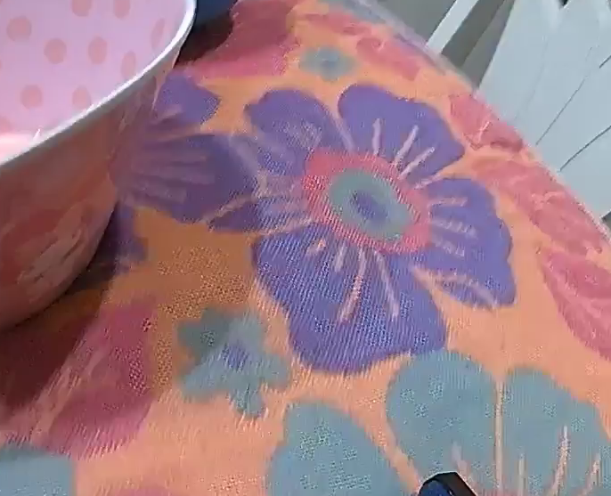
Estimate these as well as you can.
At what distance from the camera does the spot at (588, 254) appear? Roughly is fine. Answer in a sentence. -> The spot at (588, 254) is at a depth of 16 centimetres.
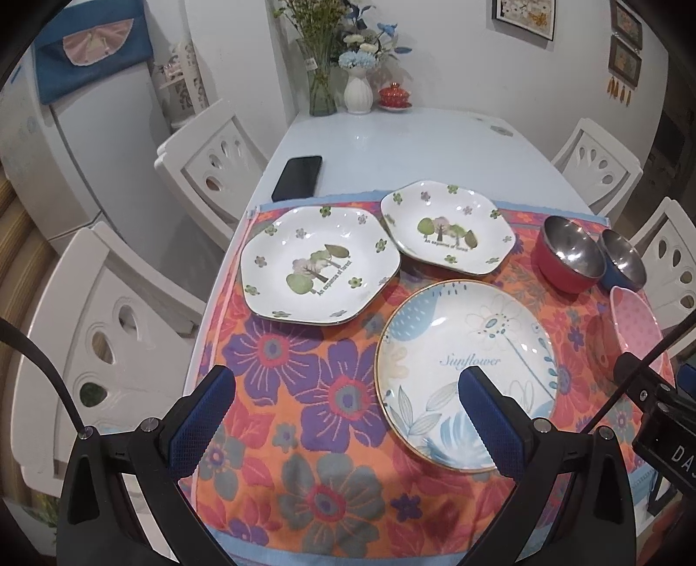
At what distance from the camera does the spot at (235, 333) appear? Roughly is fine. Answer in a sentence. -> The spot at (235, 333) is at a depth of 29 centimetres.
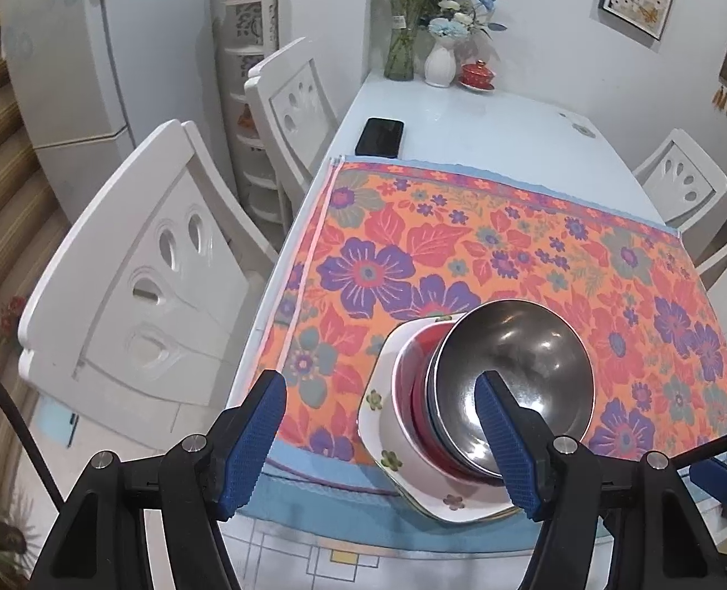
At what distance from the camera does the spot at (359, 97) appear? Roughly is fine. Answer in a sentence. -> The spot at (359, 97) is at a depth of 76 centimetres.
